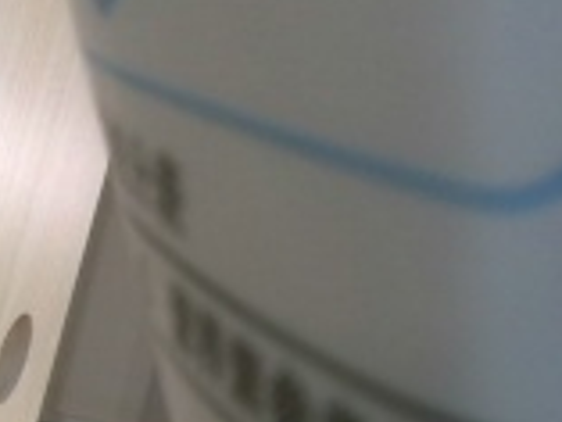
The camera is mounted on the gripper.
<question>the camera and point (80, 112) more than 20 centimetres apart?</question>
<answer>Yes.</answer>
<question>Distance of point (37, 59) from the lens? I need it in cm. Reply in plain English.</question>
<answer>Approximately 34.0 centimetres.</answer>
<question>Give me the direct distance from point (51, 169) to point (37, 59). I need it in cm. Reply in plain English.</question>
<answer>About 6.3 centimetres apart.</answer>
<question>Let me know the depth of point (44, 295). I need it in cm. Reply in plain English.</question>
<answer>Point (44, 295) sits about 41.8 centimetres away.</answer>
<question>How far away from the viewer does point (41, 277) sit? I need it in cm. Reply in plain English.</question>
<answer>About 40.3 centimetres from the camera.</answer>
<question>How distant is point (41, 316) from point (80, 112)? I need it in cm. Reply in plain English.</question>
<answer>Straight line: 10.8 centimetres.</answer>
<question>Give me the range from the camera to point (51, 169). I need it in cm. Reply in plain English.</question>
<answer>The camera is 38.5 centimetres from point (51, 169).</answer>
